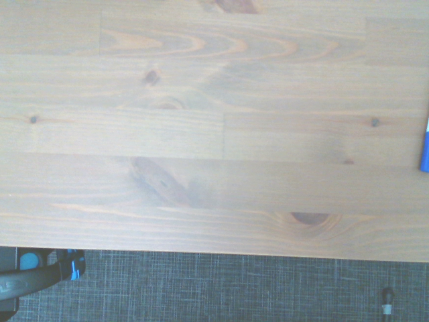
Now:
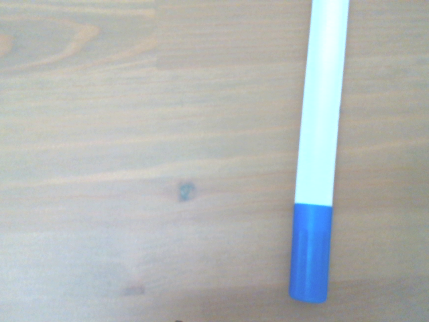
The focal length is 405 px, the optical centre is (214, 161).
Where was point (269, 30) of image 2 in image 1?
[420, 51]
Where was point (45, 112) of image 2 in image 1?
[312, 81]
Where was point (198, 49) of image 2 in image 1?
[385, 57]
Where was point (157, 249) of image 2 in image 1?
[360, 146]
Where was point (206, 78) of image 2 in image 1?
[388, 71]
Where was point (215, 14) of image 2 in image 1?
[394, 41]
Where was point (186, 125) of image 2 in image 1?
[377, 92]
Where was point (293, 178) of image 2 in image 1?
[425, 120]
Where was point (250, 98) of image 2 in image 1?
[408, 82]
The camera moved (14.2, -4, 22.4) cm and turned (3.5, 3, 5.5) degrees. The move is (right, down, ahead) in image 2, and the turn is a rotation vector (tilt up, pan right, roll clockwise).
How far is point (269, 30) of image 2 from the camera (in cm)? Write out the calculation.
Match in image 1: (420, 51)
Lens distortion: small
With the camera's turn undone = (420, 51) rotated by (-3.5, -3, -5.5) degrees = (381, 62)
Disparity in x = 381 - 269 = 112 px
Pixels from centre = 381 - 214 = 167 px
Depth = (focal length · move right - pixels from centre · move ahead) / disparity = (405 · 14.2 - 167 · 22.4) / 112 = (5751 - 3740.8) / 112 = 2010.2 / 112 = 17.9 cm
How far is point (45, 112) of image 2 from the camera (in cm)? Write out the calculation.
Match in image 1: (312, 81)
Lens distortion: small
With the camera's turn undone = (312, 81) rotated by (-3.5, -3, -5.5) degrees = (282, 99)
Disparity in x = 282 - 45 = 237 px
Pixels from centre = 282 - 214 = 68 px
Depth = (focal length · move right - pixels from centre · move ahead) / disparity = (405 · 14.2 - 68 · 22.4) / 237 = (5751 - 1523.2) / 237 = 4227.8 / 237 = 17.8 cm
